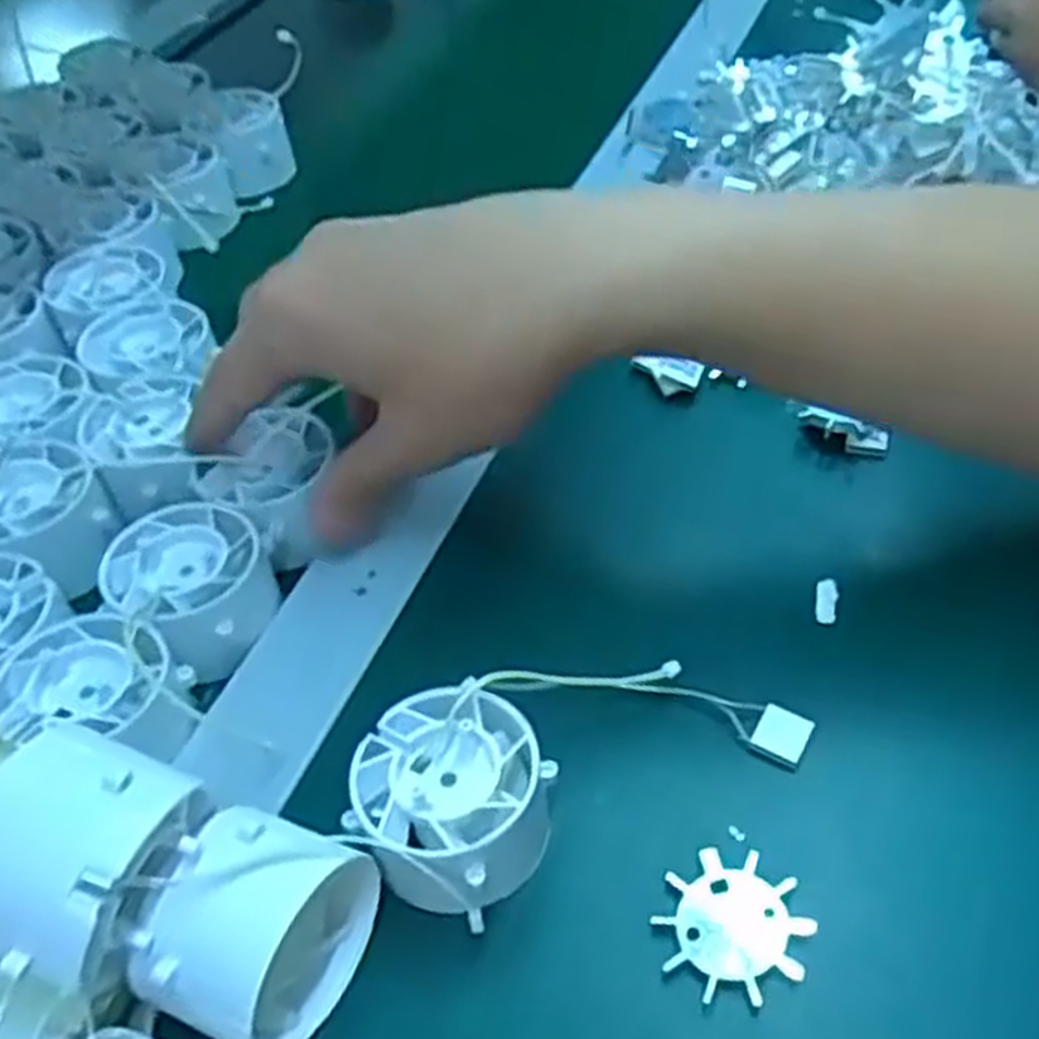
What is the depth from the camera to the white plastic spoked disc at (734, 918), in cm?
28.3
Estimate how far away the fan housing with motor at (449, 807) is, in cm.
28.7
